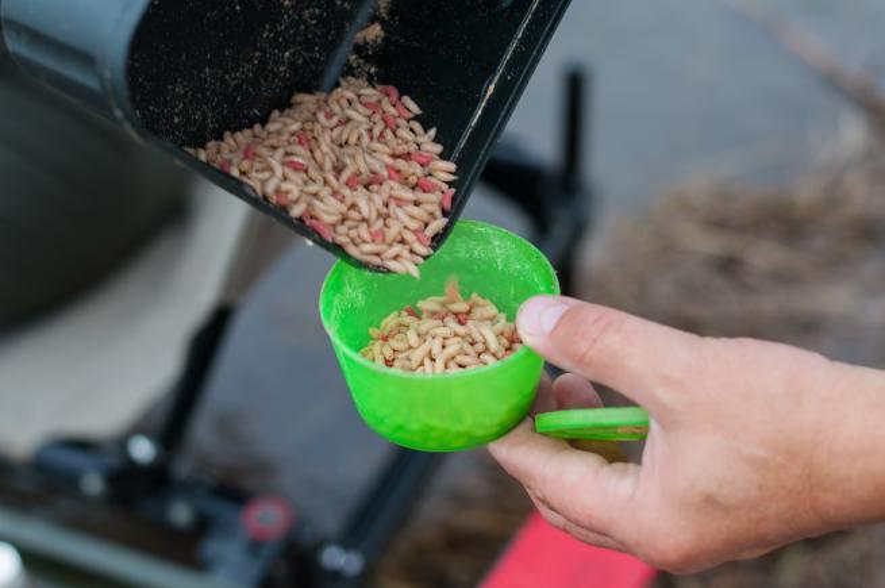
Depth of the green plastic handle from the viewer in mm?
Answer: Approximately 520 mm
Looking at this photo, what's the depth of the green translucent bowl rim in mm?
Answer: Approximately 521 mm
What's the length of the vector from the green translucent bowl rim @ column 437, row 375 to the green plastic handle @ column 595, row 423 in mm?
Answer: Approximately 52 mm
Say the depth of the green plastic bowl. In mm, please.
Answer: Approximately 527 mm
